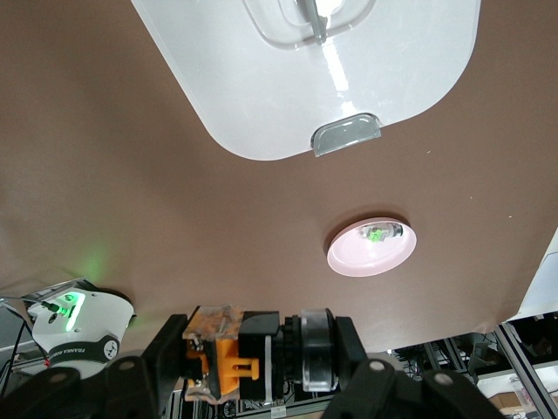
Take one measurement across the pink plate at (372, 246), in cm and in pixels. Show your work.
True size ~ 18.0 cm
Opposite edges: (330, 247), (414, 247)
Apparent size = 414 - 330 = 84 px
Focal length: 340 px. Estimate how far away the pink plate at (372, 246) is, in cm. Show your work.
Distance from the camera = focal length * true size / apparent size = 340 * 18.0 / 84 = 72.9 cm
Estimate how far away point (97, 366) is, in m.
0.669
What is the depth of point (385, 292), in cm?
86.7
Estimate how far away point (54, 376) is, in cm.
10.2
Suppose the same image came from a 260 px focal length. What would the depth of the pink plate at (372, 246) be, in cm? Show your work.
Distance from the camera = focal length * true size / apparent size = 260 * 18.0 / 84 = 55.7 cm
